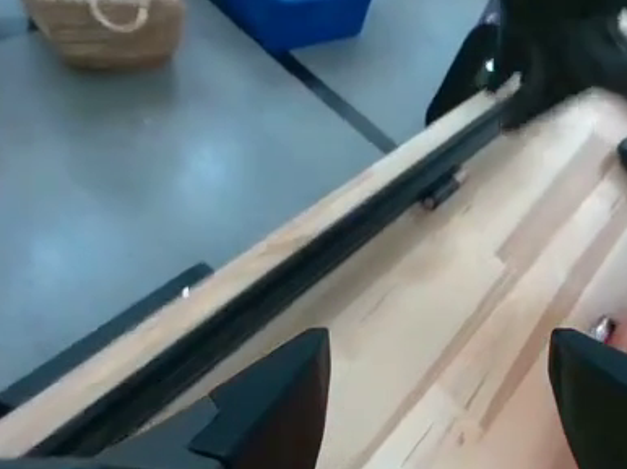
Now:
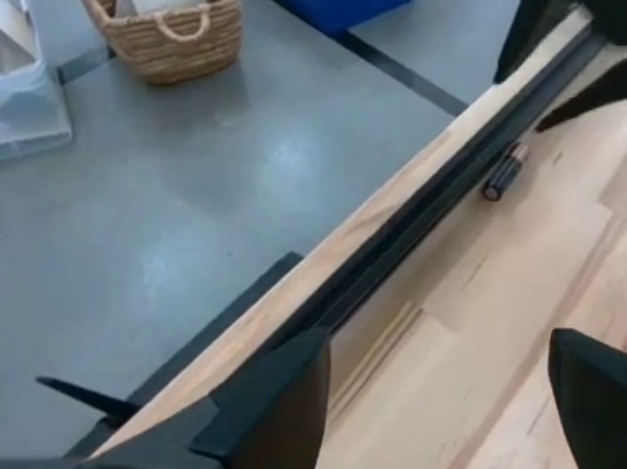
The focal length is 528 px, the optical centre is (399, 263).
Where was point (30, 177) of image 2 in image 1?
out of view
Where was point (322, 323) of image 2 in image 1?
[226, 337]
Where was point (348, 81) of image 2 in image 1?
[282, 101]
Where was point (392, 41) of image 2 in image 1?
[330, 70]
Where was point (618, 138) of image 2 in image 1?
[522, 198]
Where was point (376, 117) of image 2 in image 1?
[305, 140]
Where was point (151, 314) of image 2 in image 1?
[34, 308]
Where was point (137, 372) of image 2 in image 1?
[10, 369]
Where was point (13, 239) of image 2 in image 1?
out of view
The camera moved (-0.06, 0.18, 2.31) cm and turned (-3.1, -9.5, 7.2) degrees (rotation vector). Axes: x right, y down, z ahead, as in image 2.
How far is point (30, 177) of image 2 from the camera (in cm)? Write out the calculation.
Same point in image 1: out of view, so can't triangulate
Estimated depth ≈ 130.6 cm
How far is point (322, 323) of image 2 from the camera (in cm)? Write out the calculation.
Same point in image 1: (226, 337)
Lens distortion: small
Corrected for the turn = (226, 337) rotated by (3.1, 9.5, -7.2) degrees = (328, 321)
Parallax in x = 328 - 322 = 6 px, too small to triangulate
Estimated depth ≈ 28.1 cm
